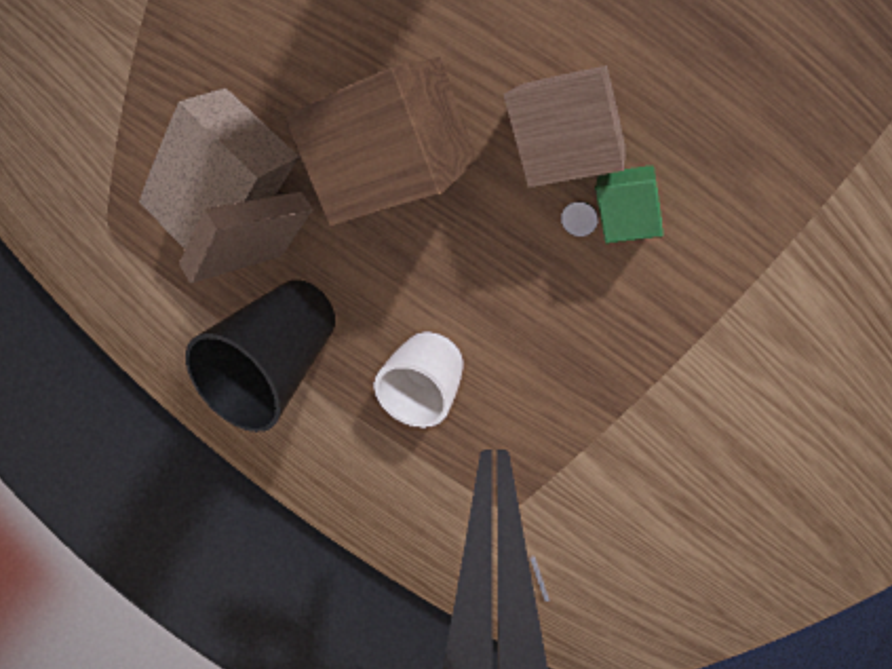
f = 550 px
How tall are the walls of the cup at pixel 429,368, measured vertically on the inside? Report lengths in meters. 0.032
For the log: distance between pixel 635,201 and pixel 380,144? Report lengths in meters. 0.119
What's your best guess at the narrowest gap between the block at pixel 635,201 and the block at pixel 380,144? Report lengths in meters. 0.064
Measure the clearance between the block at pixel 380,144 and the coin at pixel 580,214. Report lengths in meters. 0.053
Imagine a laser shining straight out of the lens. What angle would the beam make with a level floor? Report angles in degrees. 52
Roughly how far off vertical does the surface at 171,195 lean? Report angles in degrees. 90
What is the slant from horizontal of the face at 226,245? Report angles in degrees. 73
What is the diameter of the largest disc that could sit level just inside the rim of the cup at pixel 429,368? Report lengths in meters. 0.042
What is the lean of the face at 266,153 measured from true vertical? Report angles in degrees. 0
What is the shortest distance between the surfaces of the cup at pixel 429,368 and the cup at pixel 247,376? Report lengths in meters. 0.043
